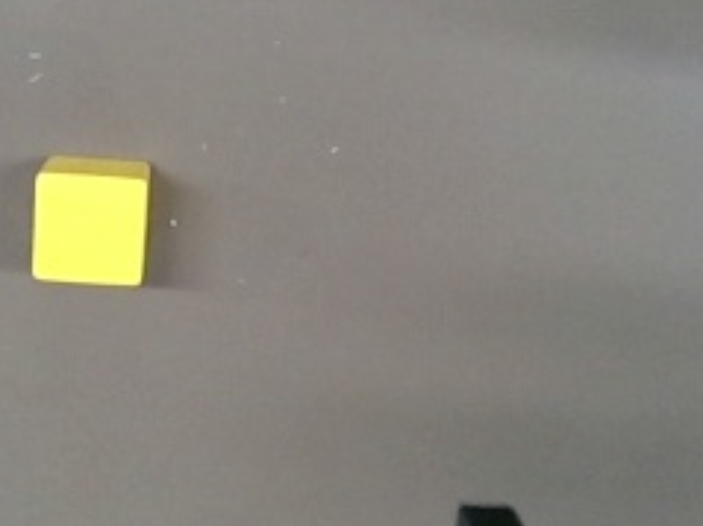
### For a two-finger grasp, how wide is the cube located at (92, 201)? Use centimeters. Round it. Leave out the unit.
5

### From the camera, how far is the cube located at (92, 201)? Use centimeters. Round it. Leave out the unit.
51

